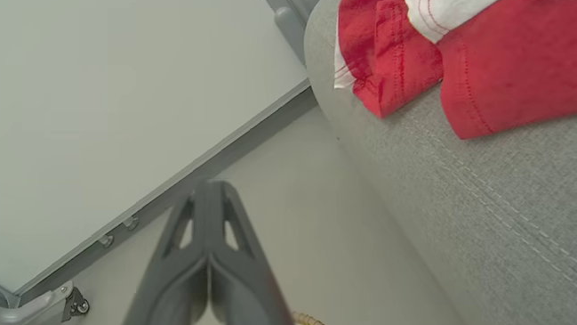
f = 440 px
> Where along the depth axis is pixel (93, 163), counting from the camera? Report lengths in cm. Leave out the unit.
91.4
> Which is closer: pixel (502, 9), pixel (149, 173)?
pixel (502, 9)
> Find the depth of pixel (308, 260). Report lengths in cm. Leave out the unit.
73.6
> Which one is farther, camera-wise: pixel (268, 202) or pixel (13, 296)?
pixel (13, 296)
